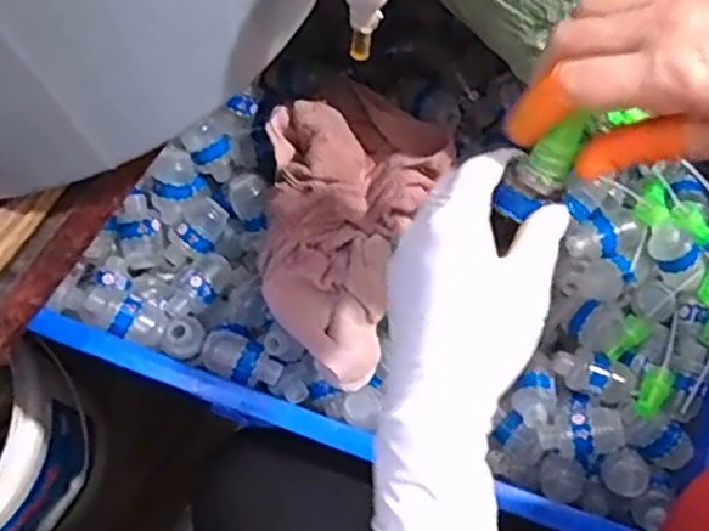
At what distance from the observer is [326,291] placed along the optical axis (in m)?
0.50

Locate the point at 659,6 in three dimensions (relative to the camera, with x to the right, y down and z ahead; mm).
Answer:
(124, -106, 290)

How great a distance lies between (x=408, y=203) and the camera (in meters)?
0.51

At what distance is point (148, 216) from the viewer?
0.55 metres

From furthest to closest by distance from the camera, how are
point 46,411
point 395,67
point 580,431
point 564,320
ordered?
point 46,411 > point 395,67 > point 564,320 > point 580,431

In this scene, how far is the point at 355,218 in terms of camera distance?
0.52 m

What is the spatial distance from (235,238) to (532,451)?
0.906 feet

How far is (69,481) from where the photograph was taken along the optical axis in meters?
0.74

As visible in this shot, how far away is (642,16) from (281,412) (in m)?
0.32

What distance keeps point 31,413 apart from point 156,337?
0.739ft

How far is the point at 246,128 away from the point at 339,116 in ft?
0.30

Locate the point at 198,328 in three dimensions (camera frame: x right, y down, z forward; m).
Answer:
(-0.112, 0.045, 0.518)

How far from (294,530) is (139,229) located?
9.68 inches

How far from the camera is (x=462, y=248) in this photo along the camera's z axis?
0.30 m

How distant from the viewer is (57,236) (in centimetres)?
41.2

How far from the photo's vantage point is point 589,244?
53.1 centimetres

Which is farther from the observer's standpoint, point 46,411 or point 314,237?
point 46,411

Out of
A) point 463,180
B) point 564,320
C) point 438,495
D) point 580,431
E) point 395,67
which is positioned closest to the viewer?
point 438,495

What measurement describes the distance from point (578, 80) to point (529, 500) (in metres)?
0.29

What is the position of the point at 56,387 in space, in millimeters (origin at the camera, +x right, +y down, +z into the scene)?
(-307, 125, 743)

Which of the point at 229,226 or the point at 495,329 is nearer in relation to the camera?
the point at 495,329

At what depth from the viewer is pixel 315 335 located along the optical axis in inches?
18.86

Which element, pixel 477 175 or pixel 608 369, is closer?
pixel 477 175
